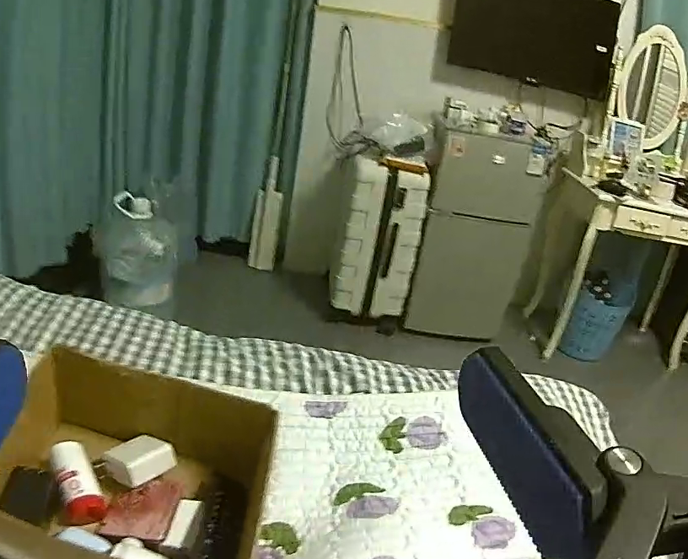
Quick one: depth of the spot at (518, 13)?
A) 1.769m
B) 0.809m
A) 1.769m
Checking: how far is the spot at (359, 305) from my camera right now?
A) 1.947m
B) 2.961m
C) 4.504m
A) 1.947m
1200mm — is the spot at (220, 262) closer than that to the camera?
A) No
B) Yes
A) No
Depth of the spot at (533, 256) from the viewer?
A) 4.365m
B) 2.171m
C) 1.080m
B) 2.171m
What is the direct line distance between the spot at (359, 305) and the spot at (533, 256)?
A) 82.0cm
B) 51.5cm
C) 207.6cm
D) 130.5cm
A) 82.0cm
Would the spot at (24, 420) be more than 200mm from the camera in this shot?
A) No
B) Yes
B) Yes
